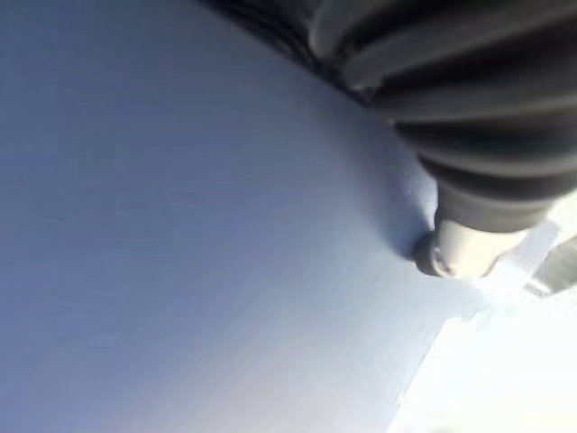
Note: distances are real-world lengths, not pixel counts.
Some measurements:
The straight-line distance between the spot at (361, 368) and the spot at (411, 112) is 158 millimeters.
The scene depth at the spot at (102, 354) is 114 millimeters.
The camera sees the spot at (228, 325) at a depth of 133 millimeters.
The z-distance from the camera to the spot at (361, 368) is 174 millimeters.
